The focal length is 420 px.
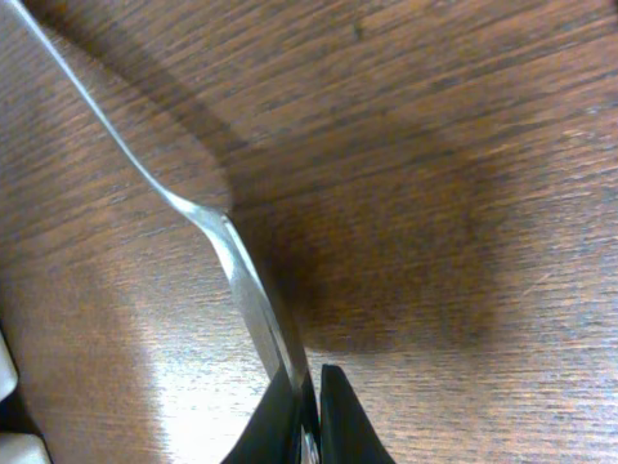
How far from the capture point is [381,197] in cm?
9.4

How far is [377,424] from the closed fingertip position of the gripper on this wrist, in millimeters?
27

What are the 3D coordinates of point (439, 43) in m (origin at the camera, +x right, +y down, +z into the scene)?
(0.026, -0.037, 0.082)

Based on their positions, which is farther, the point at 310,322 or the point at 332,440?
the point at 310,322

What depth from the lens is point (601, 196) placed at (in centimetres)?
7.6

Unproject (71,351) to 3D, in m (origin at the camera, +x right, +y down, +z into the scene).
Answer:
(-0.093, 0.047, 0.164)

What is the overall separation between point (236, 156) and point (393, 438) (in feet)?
0.27

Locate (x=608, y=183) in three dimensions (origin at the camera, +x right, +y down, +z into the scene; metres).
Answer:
(0.054, -0.009, 0.075)

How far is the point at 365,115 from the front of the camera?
92 mm

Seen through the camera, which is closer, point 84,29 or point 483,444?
point 483,444

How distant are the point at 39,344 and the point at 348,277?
0.15m

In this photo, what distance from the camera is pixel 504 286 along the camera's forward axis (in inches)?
3.43

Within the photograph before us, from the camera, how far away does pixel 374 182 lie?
0.09m

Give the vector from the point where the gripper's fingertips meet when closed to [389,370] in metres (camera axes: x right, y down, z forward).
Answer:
(0.020, 0.000, 0.008)

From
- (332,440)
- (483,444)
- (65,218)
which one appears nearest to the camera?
(332,440)

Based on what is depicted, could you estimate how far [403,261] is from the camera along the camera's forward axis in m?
0.10

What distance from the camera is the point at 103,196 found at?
0.14 metres

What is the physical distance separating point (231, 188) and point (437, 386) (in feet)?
0.23

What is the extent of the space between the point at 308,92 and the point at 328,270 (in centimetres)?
4.3

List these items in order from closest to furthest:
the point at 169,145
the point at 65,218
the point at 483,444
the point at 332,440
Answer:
the point at 332,440
the point at 483,444
the point at 169,145
the point at 65,218

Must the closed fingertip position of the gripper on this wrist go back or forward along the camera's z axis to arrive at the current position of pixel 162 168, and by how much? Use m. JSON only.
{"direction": "forward", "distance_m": 0.026}

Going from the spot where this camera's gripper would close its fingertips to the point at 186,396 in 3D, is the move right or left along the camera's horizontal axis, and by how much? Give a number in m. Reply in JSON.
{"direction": "left", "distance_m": 0.041}

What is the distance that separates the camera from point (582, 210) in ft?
0.26

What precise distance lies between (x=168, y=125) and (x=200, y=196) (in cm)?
2.2

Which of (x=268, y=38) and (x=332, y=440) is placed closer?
(x=332, y=440)

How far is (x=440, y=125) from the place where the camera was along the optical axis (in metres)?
0.09

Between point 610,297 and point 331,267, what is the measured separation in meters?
0.06
